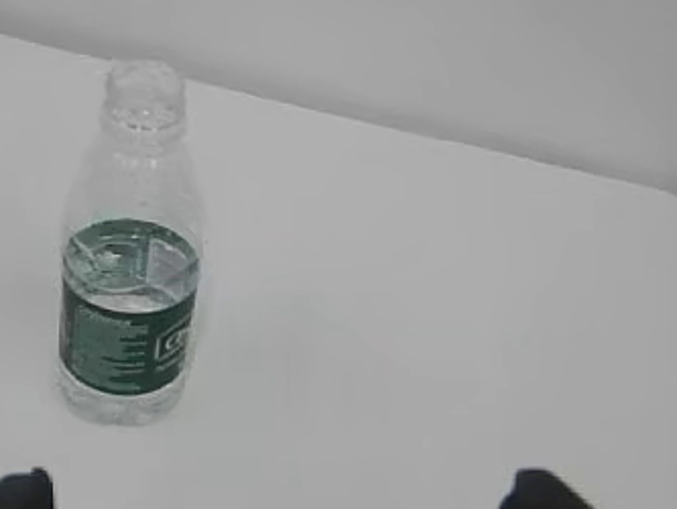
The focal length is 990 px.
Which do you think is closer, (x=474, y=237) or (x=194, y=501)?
(x=194, y=501)

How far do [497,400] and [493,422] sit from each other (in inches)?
0.63

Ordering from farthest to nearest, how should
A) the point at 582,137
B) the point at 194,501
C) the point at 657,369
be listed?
the point at 582,137 > the point at 657,369 > the point at 194,501

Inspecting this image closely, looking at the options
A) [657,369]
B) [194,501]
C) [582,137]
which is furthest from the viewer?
[582,137]

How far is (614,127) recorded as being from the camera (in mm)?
682

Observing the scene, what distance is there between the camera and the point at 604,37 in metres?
0.640

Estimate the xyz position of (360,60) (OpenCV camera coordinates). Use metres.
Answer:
(0.015, -0.130, 0.677)

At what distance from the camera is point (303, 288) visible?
55.3 centimetres

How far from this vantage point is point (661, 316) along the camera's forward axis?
1.956 feet

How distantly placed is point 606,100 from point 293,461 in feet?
1.128

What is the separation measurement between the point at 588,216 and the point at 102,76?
0.330m

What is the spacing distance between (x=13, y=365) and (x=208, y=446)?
0.340ft

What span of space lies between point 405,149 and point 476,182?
52 millimetres

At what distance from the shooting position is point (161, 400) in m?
0.454

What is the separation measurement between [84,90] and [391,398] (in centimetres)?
29.6

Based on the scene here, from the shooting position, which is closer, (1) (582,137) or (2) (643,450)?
(2) (643,450)

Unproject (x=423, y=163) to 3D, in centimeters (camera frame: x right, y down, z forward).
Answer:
(5.6, -5.9, 66.1)

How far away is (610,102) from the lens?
2.198ft

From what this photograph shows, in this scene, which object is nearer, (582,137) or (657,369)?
(657,369)

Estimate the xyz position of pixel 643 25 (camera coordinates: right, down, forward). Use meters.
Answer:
(0.185, -0.139, 0.631)

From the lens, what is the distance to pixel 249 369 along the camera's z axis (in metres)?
0.502

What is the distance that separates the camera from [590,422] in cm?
52.3

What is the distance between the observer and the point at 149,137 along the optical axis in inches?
14.49
